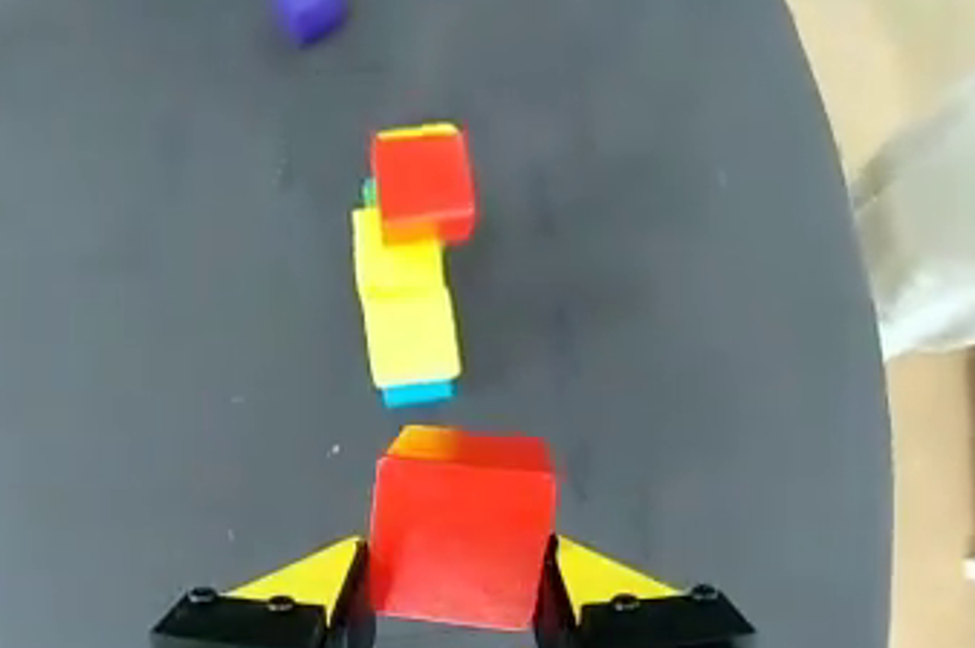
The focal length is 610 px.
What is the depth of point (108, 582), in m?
0.26
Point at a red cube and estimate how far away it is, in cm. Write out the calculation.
Location: (461, 533)
Endpoints: (371, 517), (546, 537)
Size in pixels = √((546 − 371)² + (537 − 517)²) = 176 px
True size ≈ 2.8 cm
Depth = focal length × true size / size in pixels = 610 × 2.8 / 176 = 9.7 cm
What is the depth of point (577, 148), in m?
0.33
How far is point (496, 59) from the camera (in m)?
0.33
